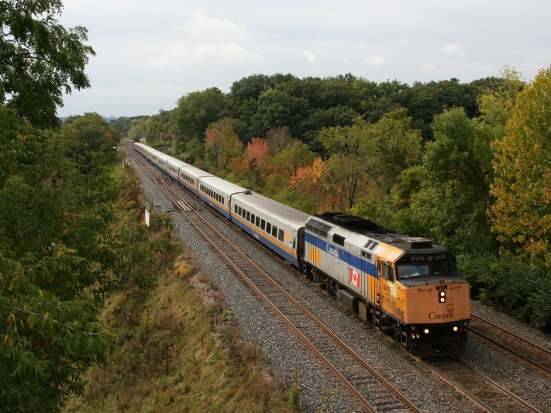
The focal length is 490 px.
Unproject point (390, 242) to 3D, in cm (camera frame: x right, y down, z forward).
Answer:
(372, 117, 1593)

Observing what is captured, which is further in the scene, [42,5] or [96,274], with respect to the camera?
[42,5]

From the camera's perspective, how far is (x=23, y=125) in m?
11.3

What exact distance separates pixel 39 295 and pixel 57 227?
264cm

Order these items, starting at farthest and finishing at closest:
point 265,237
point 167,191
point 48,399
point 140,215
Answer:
1. point 167,191
2. point 140,215
3. point 265,237
4. point 48,399

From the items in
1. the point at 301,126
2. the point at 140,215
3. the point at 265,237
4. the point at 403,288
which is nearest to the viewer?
the point at 403,288

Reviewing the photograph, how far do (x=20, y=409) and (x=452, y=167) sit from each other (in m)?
22.5

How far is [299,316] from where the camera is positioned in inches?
727

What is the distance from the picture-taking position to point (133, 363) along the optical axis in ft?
61.5

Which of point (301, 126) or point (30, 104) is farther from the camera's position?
point (301, 126)

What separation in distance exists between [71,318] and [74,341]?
70cm

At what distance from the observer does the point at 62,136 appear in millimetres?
13976

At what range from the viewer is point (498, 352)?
15.3 metres

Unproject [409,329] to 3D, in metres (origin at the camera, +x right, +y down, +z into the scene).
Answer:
(4.01, 3.68, 14.79)

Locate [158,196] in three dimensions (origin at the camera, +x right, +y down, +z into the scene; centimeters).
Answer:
(-1131, -97, 4753)

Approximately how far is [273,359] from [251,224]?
1598 cm

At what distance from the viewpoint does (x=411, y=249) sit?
49.1 feet

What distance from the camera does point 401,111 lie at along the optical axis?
177 feet

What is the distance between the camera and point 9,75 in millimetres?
15107

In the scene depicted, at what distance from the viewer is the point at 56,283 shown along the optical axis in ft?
35.9

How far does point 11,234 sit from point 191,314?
1140 cm

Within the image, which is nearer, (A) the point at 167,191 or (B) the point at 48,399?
(B) the point at 48,399

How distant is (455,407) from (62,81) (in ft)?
50.3
